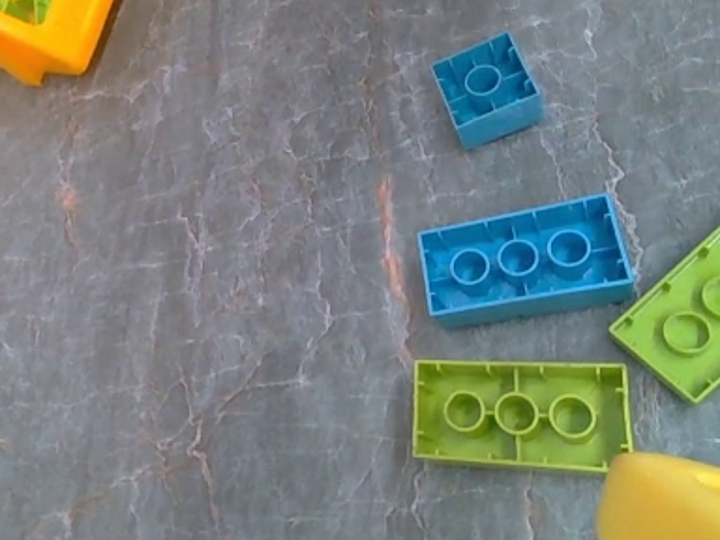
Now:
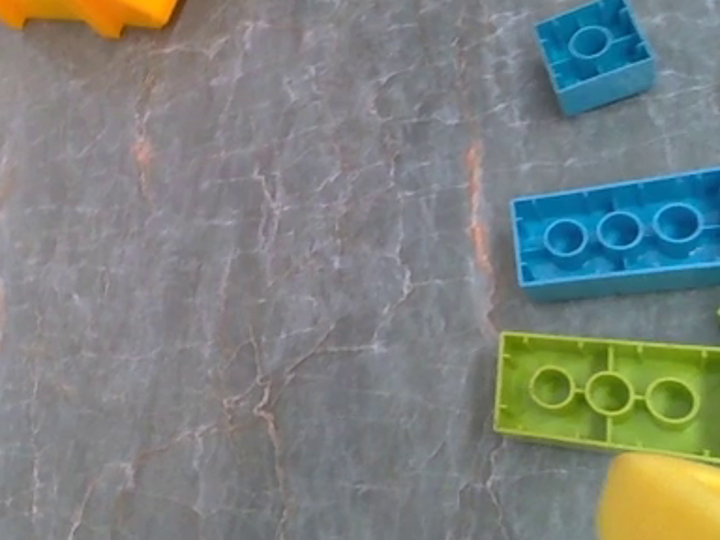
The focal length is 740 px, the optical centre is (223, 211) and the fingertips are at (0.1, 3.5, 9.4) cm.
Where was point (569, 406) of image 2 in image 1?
[481, 428]
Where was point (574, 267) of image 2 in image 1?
[480, 293]
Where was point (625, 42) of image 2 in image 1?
[514, 79]
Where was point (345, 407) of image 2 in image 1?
[275, 442]
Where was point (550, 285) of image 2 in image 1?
[459, 313]
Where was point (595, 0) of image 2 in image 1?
[486, 41]
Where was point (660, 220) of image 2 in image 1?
[554, 245]
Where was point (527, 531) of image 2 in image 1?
out of view
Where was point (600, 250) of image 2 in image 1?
[503, 276]
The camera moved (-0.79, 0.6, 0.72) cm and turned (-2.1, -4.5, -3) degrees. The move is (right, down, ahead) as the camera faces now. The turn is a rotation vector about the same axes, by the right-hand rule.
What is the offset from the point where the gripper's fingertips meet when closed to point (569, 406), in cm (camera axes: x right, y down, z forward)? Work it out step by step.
Match in image 1: (481, 428)
Lens distortion: small
Without the rotation = (481, 428) rotated by (2.1, 4.5, 3) degrees = (534, 420)
Parallax in x = 534 − 569 = -35 px
Pixels from centre = 534 − 223 = 311 px
Depth = (focal length × move right − pixels from centre × move ahead) / parallax = (740 × (-0.79) − 311 × 0.72) / (-35) = (-584.6 − 223.92) / (-35) = -808.52 / (-35) = 23.1 cm
Right of the camera = (x − centre x) × depth / focal length = (569 − 223) × 23.1 / 740 = 10.8 cm
Down from the camera = (y − centre y) × depth / focal length = (406 − 211) × 23.1 / 740 = 6.1 cm
Offset = (right, down, depth) − fingertips = (10.8, 6.1, 23.1) − (0.1, 3.5, 9.4) = (10.7, 2.6, 13.7) cm
Is that point where the fingertips would close? no
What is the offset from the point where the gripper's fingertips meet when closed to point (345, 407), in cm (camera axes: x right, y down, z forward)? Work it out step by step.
Match in image 1: (275, 442)
Lens distortion: small
Without the rotation = (275, 442) rotated by (2.1, 4.5, 3) degrees = (321, 418)
Parallax in x = 321 − 345 = -24 px
Pixels from centre = 321 − 223 = 98 px
Depth = (focal length × move right − pixels from centre × move ahead) / parallax = (740 × (-0.79) − 98 × 0.72) / (-24) = (-584.6 − 70.56) / (-24) = -655.16 / (-24) = 27.3 cm
Right of the camera = (x − centre x) × depth / focal length = (345 − 223) × 27.3 / 740 = 4.5 cm
Down from the camera = (y − centre y) × depth / focal length = (407 − 211) × 27.3 / 740 = 7.2 cm
Offset = (right, down, depth) − fingertips = (4.5, 7.2, 27.3) − (0.1, 3.5, 9.4) = (4.4, 3.7, 17.9) cm
Is that point where the fingertips would close? no
